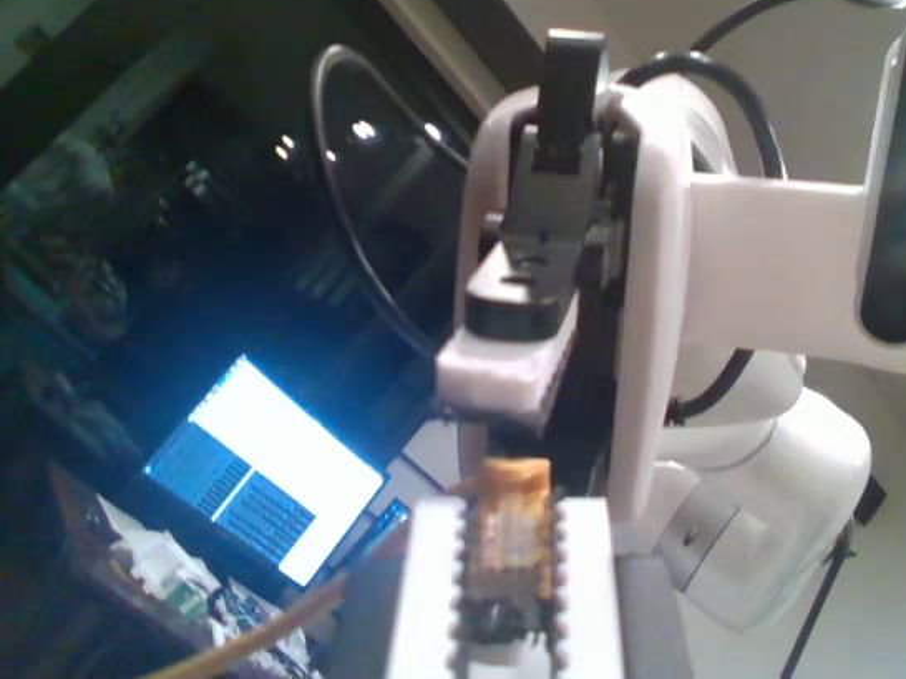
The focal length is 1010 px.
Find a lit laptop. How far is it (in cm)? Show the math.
Location: (264, 482)
Endpoints: (192, 414), (346, 532)
Size in pixels = √((346 - 192)² + (532 - 414)²) = 194 px
Actual size ≈ 39.4 cm
Depth = focal length × actual size / size in pixels = 1010 × 39.4 / 194 = 205.1 cm
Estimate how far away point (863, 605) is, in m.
2.813
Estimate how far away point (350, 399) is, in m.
2.870
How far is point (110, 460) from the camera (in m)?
2.293
